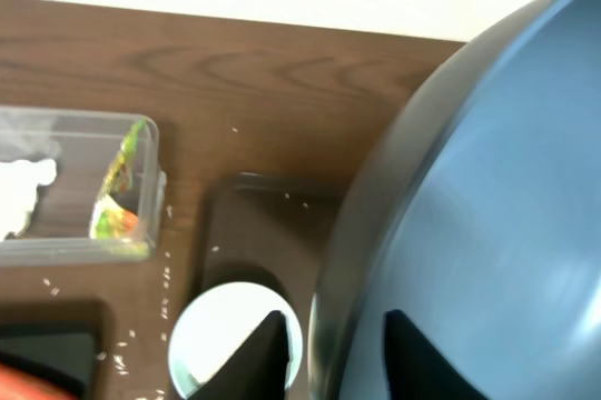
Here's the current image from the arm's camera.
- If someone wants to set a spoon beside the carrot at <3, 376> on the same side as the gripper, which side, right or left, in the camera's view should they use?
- right
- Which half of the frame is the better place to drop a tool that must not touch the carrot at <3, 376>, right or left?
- right
